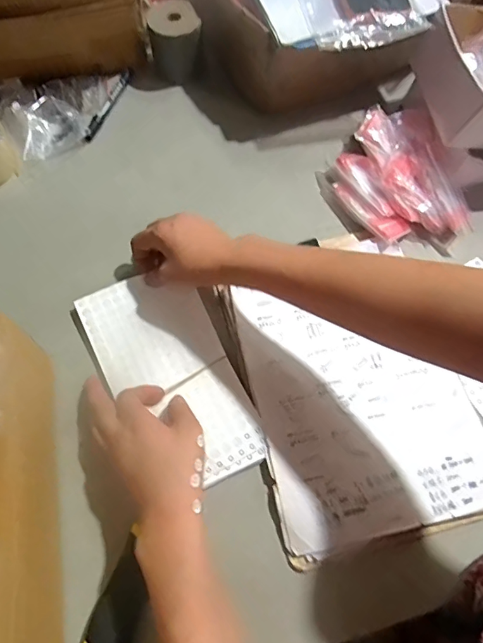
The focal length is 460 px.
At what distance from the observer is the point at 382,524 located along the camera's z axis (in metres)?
0.453

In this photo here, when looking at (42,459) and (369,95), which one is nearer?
(42,459)

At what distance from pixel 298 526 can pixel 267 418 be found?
0.102m

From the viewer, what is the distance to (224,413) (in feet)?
1.562

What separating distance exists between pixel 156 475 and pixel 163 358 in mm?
144

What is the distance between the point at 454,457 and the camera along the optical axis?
0.475 m

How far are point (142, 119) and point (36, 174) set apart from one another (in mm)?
163

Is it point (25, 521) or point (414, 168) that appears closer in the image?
point (25, 521)

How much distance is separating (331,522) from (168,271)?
284 millimetres

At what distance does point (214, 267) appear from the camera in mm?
434

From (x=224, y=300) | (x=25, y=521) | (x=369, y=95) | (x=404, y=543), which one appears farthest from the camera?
(x=369, y=95)

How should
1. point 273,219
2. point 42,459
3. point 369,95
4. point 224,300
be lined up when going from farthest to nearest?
point 369,95, point 273,219, point 224,300, point 42,459

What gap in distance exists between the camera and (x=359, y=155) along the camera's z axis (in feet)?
1.878

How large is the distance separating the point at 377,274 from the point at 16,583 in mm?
335

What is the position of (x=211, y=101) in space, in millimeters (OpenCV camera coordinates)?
(-44, -321, 653)

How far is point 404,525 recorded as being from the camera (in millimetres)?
453

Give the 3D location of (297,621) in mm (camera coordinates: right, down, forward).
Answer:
(48, 263, 428)

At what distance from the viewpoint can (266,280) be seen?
1.337 feet

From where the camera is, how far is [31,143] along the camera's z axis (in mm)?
581

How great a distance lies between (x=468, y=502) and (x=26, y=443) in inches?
15.89

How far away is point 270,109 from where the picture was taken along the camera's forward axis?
0.622 metres

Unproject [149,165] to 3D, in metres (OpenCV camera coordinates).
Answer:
(-0.126, -0.214, 0.620)

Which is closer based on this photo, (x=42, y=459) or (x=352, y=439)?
(x=42, y=459)
